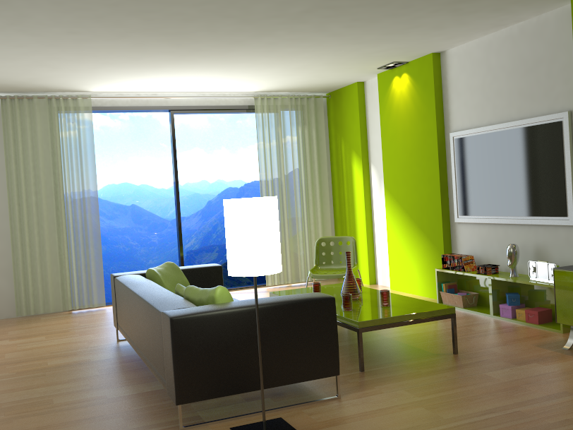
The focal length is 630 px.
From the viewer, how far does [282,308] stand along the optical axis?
11.9 ft

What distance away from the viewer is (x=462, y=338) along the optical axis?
5081 millimetres

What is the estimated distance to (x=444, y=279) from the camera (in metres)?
6.56

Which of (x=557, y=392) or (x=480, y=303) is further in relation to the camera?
(x=480, y=303)

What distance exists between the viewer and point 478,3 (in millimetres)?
4886

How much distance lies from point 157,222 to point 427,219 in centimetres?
853

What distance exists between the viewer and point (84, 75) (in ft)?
21.5

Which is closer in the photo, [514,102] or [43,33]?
[43,33]

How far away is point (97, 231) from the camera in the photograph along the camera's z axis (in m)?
7.56

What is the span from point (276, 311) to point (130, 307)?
5.15ft

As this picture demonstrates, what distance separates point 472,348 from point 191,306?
227cm

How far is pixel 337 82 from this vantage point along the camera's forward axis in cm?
806

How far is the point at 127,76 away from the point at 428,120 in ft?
10.8

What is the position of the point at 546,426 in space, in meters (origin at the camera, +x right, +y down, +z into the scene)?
(1.31, 1.06, 3.19)

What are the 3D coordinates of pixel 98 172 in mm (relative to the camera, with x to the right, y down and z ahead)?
(-4131, -930, 13639)

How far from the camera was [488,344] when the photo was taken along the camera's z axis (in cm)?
484

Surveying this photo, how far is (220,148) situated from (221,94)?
6159mm

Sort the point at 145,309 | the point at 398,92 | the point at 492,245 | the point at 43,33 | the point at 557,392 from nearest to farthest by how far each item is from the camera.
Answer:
1. the point at 557,392
2. the point at 145,309
3. the point at 43,33
4. the point at 492,245
5. the point at 398,92

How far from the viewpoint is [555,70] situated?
527 centimetres

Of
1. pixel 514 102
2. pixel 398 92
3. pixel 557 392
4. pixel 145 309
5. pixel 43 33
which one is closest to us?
pixel 557 392

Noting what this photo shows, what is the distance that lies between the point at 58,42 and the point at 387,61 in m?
3.51

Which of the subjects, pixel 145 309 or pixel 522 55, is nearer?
pixel 145 309

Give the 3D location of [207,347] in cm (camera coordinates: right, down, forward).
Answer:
(-44, 73, 344)
